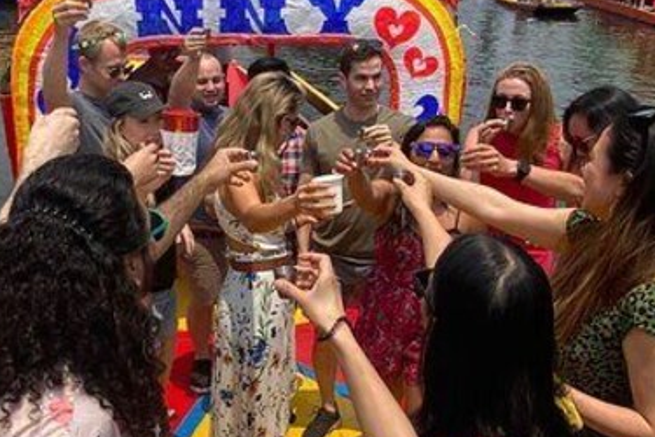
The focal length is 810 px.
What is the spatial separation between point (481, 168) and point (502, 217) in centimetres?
67

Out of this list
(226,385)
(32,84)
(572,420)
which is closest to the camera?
(572,420)

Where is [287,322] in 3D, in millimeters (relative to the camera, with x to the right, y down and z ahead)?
(-166, 412, 3197)

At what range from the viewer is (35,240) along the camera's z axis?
1.35m

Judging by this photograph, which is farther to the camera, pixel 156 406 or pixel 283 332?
pixel 283 332

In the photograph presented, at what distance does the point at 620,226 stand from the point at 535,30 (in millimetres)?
30195

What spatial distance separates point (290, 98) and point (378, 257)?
767 mm

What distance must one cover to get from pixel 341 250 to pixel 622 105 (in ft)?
4.62

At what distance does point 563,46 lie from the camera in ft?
89.8

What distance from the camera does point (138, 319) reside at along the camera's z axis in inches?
56.5

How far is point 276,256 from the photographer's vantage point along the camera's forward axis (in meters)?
3.13

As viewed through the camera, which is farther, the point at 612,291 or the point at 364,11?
the point at 364,11

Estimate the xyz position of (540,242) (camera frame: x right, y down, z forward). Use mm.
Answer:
(720, 81, 2861)

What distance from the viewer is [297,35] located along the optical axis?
5.01 meters

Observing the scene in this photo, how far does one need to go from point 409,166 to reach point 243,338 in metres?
0.93

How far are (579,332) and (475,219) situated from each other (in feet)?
3.59

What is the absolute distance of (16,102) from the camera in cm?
454

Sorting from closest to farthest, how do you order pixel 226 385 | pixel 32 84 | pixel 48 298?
pixel 48 298, pixel 226 385, pixel 32 84

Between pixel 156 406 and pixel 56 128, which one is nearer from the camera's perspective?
pixel 156 406

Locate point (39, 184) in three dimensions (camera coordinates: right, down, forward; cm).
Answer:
(-52, -6, 140)

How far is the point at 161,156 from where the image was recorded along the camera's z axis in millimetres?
2412

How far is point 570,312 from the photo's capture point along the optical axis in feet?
7.35

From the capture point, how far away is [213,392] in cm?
324
